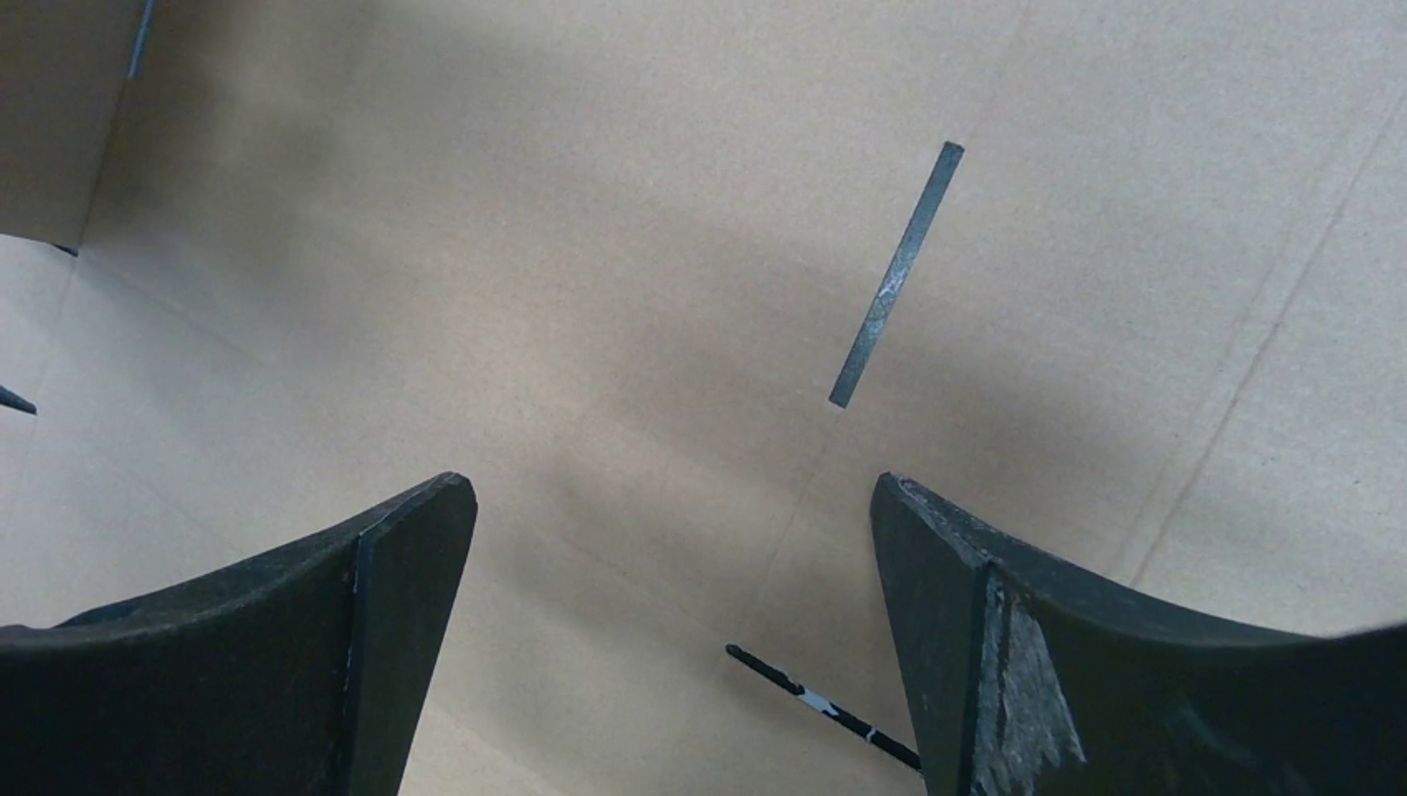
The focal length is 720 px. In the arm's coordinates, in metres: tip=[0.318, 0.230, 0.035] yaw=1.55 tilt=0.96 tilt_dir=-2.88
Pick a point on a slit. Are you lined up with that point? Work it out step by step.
Slit: pixel (896, 274)
Where the gripper would land if lowered straight down: (701, 483)
Error right in the picture ≈ 0.045 m
Error up in the picture ≈ 0.045 m
Picture right, in the arm's axes = (cos(yaw), sin(yaw)) = (cos(1.55), sin(1.55)) = (0.021, 1.000)
Picture up, in the arm's axes = (-sin(yaw), cos(yaw)) = (-1.000, 0.021)
Move = error right × picture right + error up × picture up = 0.045 × (0.021, 1.000) + 0.045 × (-1.000, 0.021) = (-0.044, 0.046) m
New position = tip + move = (0.318, 0.230) + (-0.044, 0.046) = (0.274, 0.276) m
Length of the move = √((-0.044)² + 0.046²) = 0.064 m
Lined up (within 0.02 m)? 0.064 ≥ 0.02, so no
